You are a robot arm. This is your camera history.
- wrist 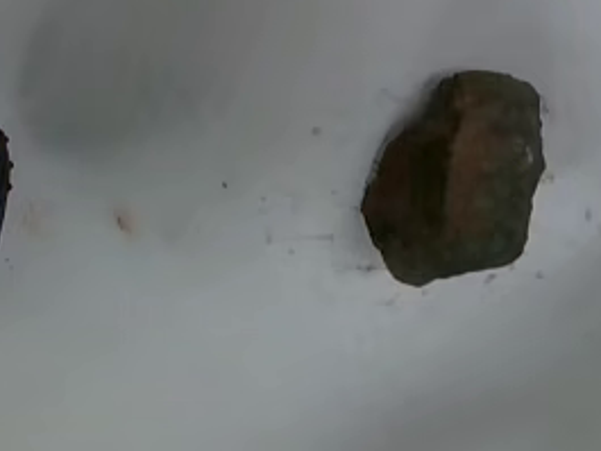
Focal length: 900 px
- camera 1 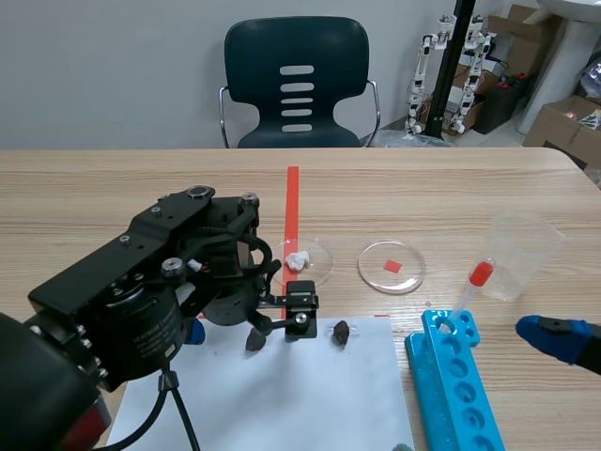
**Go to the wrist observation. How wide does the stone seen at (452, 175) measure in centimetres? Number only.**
2.1

